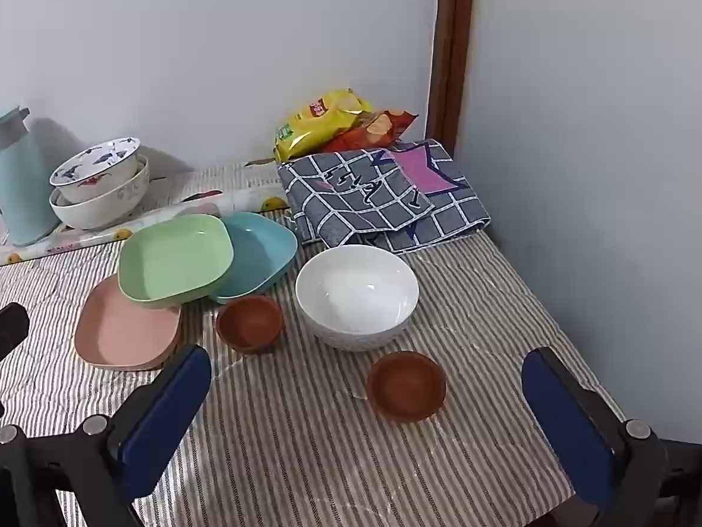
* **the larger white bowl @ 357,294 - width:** 4.7 in
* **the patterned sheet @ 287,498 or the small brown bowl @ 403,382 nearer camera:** the patterned sheet
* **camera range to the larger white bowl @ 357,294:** 15.7 in
